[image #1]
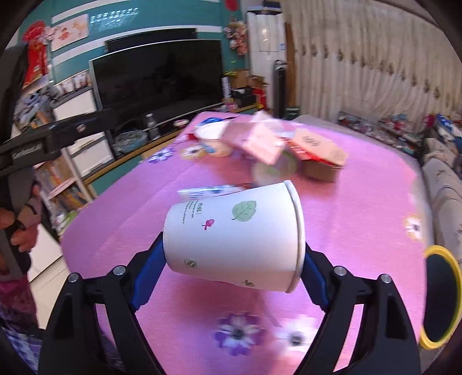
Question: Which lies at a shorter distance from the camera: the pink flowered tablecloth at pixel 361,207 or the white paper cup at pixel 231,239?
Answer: the white paper cup

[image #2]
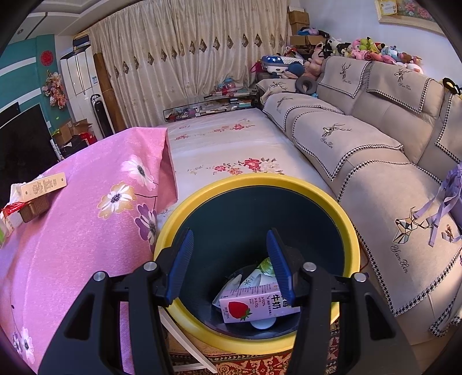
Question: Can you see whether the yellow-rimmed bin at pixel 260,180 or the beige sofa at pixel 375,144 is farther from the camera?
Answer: the beige sofa

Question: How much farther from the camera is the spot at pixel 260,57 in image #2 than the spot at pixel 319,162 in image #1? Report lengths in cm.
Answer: 180.5 cm

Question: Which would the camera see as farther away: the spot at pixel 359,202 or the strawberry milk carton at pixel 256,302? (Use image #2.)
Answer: the spot at pixel 359,202

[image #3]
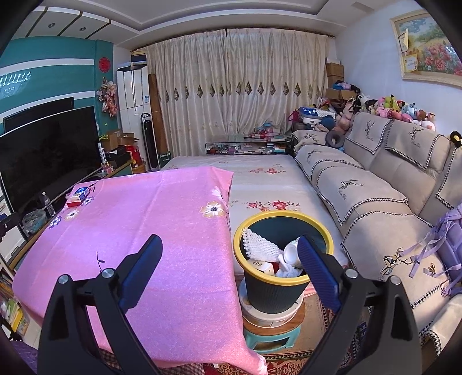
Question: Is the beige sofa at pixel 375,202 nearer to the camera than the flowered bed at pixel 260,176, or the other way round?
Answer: the beige sofa

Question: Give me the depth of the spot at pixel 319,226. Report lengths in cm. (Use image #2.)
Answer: approx. 22.2 cm

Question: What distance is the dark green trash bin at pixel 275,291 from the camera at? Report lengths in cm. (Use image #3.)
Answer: approx. 33.3 cm

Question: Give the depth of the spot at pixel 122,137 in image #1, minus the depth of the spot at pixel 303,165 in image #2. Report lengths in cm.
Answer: 22.8 cm

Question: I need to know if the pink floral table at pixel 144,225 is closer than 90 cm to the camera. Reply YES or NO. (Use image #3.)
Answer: YES

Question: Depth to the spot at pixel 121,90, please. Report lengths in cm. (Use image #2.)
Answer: approx. 207.0 cm

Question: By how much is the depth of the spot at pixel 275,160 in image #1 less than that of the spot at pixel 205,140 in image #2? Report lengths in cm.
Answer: 129.5 cm

